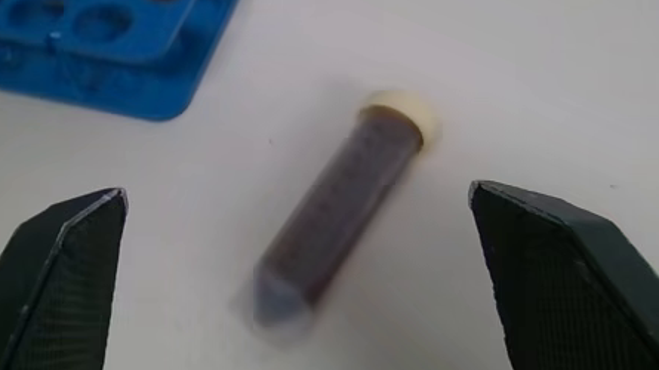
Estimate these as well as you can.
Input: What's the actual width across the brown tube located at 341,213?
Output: 2.8 cm
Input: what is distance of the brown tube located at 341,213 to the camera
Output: 23.0 cm
